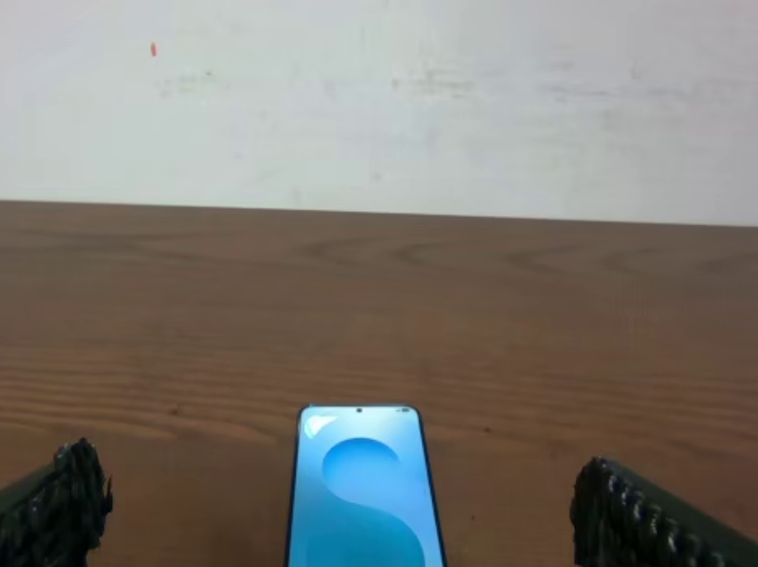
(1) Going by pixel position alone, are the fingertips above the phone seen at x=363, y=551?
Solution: Yes.
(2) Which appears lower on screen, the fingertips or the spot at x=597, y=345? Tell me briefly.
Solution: The fingertips are lower in the shot.
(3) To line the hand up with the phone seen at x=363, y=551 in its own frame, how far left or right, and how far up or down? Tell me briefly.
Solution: Move the gripper 1.2 centimeters right and 15.2 centimeters down.
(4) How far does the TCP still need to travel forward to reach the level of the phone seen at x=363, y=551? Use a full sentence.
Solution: Moving straight along its axis, the tool tip reaches the level of the phone seen at x=363, y=551 after 10.8 centimeters.
